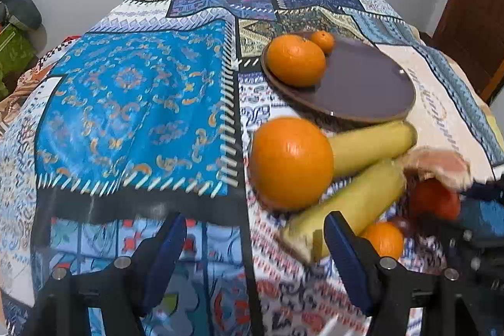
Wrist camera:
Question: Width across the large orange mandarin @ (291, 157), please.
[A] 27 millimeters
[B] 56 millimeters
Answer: [B] 56 millimeters

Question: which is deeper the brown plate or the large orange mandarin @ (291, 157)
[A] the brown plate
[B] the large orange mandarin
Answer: [A] the brown plate

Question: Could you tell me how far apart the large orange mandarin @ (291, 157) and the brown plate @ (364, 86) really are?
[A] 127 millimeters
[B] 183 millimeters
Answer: [B] 183 millimeters

